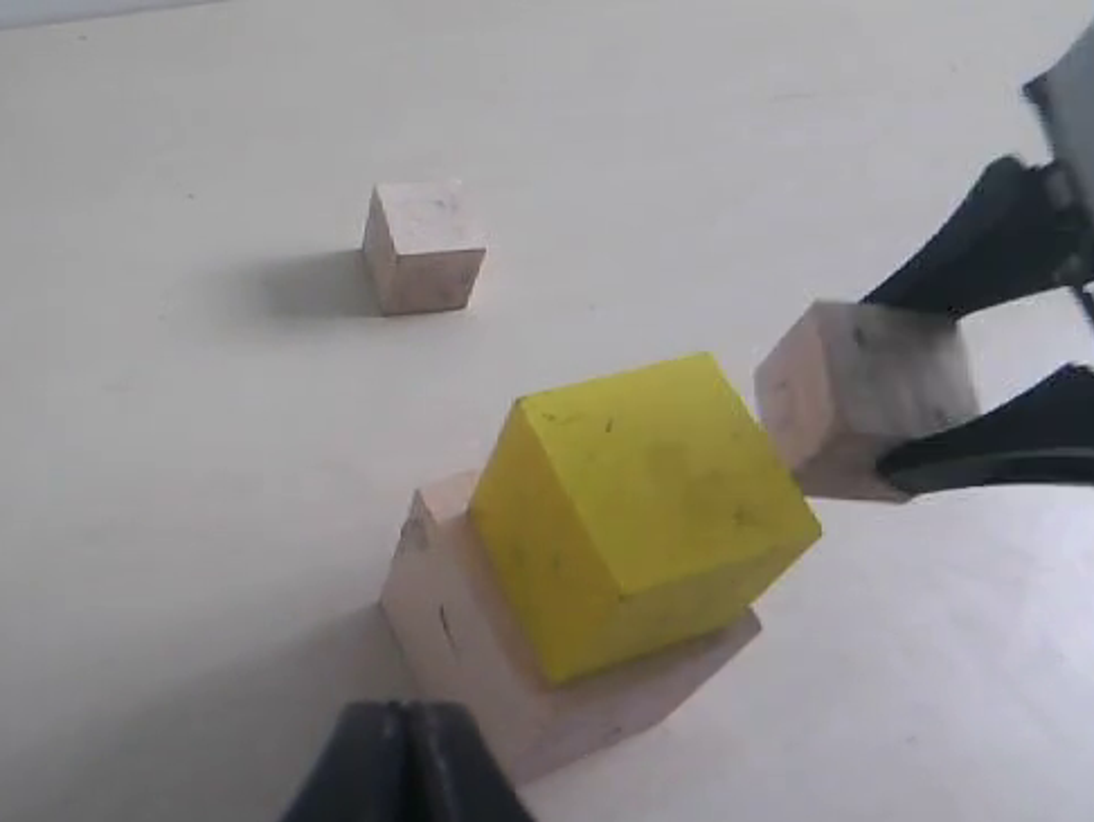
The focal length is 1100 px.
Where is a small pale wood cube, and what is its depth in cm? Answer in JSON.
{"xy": [424, 246], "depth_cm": 44.3}
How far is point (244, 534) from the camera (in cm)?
40.7
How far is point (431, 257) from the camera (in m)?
0.446
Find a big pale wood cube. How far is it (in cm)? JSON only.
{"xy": [455, 624], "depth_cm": 33.8}
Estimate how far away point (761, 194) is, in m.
0.553
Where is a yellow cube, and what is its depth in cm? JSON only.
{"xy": [640, 507], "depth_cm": 27.2}
